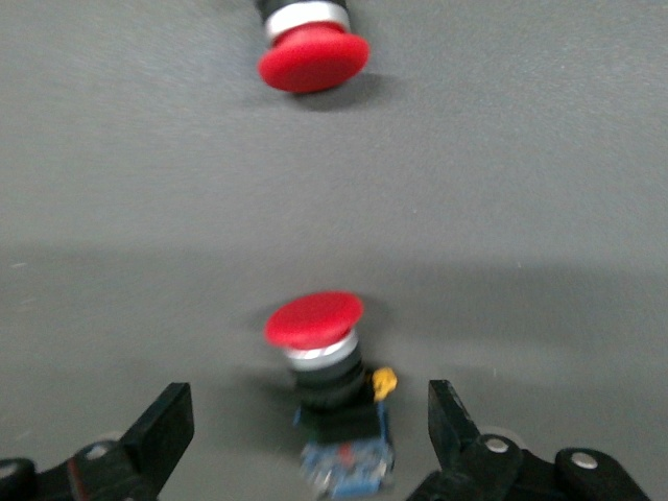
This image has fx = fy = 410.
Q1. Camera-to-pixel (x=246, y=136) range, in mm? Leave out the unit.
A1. 166

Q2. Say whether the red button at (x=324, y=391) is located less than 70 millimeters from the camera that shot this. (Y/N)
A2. N.

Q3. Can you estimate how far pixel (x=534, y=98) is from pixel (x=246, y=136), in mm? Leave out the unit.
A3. 114

